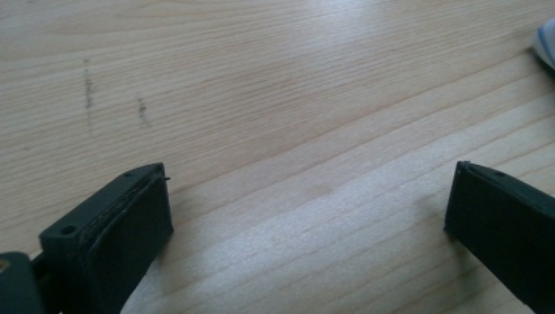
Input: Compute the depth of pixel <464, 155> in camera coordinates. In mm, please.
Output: 106 mm.
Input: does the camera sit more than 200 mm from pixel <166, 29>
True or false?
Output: False.
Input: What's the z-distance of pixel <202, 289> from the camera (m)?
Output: 0.087 m.
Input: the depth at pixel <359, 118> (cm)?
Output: 11.4 cm.
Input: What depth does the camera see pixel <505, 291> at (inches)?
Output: 3.4 in.
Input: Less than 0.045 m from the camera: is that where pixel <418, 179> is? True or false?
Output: False.
